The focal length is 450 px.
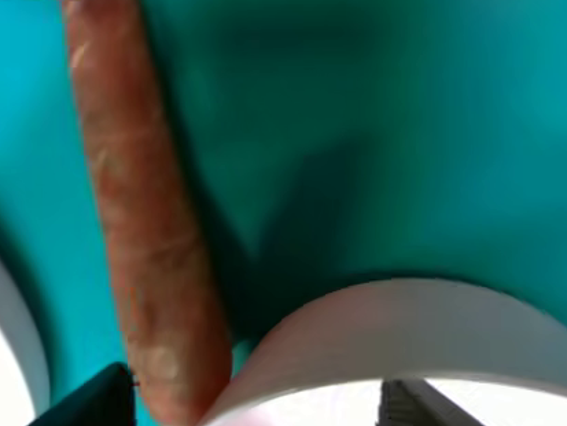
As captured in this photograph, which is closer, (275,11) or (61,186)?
(275,11)

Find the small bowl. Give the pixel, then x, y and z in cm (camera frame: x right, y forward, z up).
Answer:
(411,338), at (2.5, 8.7, -2.4)

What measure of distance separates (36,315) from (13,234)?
3.0cm

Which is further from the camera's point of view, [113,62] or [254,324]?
[254,324]

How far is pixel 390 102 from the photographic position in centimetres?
10.0

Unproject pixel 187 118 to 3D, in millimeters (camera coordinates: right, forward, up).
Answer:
(-23, 107, 23)

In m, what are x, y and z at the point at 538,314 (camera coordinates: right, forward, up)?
(0.061, 0.109, -0.024)

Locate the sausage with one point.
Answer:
[143,215]

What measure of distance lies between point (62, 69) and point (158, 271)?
56 mm

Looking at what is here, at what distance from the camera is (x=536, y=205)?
0.10 m

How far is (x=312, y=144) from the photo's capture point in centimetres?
10.6

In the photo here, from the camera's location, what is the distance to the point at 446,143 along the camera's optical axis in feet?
0.33

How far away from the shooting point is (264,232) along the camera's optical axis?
0.12 m

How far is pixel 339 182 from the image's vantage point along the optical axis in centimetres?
10.8

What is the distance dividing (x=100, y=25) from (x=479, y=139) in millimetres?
83

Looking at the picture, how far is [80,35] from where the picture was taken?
87mm

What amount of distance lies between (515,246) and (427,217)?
0.02 meters

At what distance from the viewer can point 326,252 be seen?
11.6 centimetres
